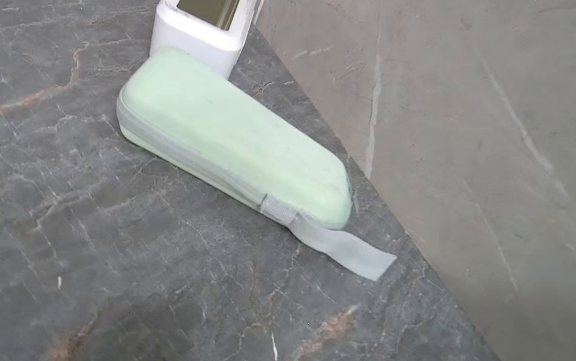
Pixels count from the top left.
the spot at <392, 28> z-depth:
368 mm.
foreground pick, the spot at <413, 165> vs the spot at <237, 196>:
The spot at <237, 196>.
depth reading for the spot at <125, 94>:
217 mm.
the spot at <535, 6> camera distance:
296 mm.
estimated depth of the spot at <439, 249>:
354 mm.
